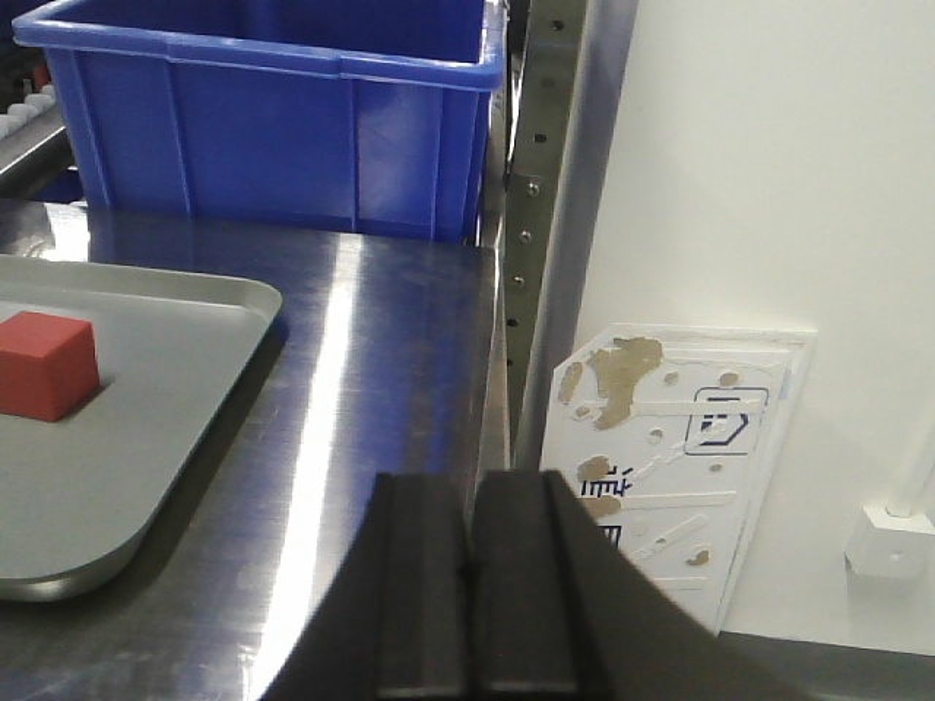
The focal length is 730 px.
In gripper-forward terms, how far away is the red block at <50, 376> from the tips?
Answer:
about 19 cm
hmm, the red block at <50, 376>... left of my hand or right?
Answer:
left
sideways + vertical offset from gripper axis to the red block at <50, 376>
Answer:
18 cm left, then 7 cm down
